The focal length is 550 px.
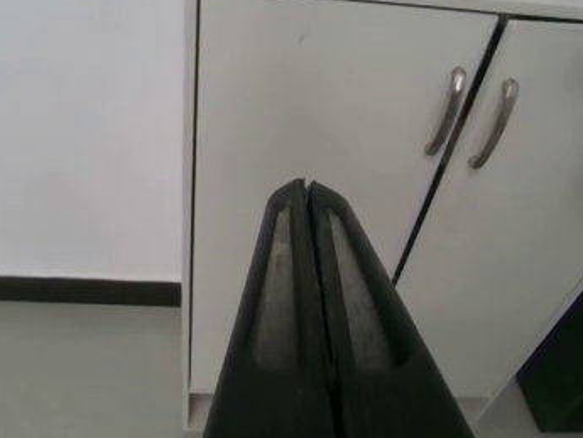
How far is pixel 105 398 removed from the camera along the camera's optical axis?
92.4cm

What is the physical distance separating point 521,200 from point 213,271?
0.334 m

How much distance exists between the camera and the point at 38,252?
0.954 m

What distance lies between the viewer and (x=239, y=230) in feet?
1.851

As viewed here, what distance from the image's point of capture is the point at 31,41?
0.698m

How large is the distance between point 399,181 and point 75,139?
19.71 inches

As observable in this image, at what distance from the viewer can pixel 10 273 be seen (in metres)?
0.980

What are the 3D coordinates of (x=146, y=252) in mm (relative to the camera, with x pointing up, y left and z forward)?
(-59, 260, 976)

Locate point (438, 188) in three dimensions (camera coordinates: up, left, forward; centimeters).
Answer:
(3.1, -14.6, 56.4)

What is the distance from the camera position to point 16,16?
2.215 ft

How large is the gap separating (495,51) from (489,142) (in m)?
0.087

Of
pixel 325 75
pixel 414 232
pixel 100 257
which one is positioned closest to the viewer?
pixel 325 75

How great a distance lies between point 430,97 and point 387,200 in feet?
0.393

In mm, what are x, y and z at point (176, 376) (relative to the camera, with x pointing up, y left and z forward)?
(-279, 205, 973)

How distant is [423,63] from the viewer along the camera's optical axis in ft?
1.506

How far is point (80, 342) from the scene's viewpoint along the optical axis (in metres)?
0.984

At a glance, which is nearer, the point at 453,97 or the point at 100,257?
the point at 453,97

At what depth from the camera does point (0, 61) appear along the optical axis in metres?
0.712

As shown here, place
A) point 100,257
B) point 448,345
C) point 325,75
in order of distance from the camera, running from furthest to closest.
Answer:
point 100,257 → point 448,345 → point 325,75

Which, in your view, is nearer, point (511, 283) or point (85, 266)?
point (511, 283)

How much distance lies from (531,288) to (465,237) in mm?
148

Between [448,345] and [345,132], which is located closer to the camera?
[345,132]

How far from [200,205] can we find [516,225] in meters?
0.345
